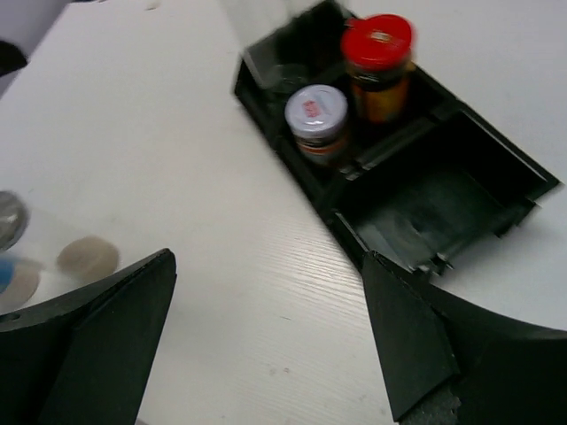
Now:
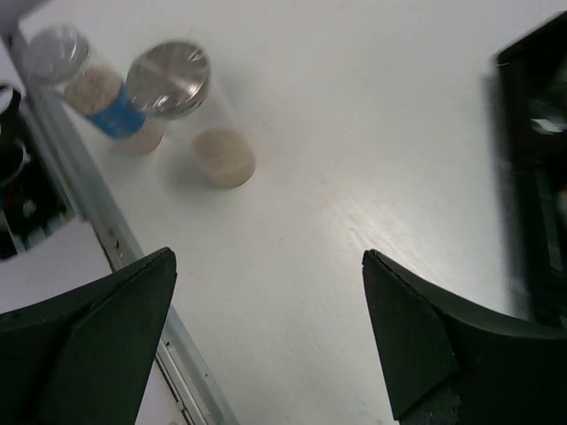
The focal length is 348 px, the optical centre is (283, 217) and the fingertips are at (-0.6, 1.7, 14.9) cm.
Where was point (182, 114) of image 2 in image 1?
[13, 239]
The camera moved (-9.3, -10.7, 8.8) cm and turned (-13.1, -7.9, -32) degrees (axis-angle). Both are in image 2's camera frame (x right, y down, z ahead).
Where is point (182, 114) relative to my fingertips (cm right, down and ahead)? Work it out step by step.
Match in image 1: (13, 239)
Lens distortion: small
Corrected for the turn = (13, 239) rotated by (13.1, 7.9, 32) degrees = (117, 34)
Disparity in y = 34 - 114 = -80 px
Pixels from centre = 34 - 217 = -183 px
Depth = (focal length * move down - pixels from centre * move ahead) / disparity = (348 * (-10.7) - (-183) * 8.8) / (-80) = (-3723.6 - (-1610.4)) / (-80) = -2113.2 / (-80) = 26.4 cm
Right of the camera ~ -7.8 cm
Down from the camera ~ -7.9 cm
From the fingertips = (right, down, depth) - fingertips = (-7.8, -7.9, 26.4) - (-0.6, 1.7, 14.9) = (-7.2, -9.6, 11.5) cm
If I closed now, would that point be between the fingertips? no
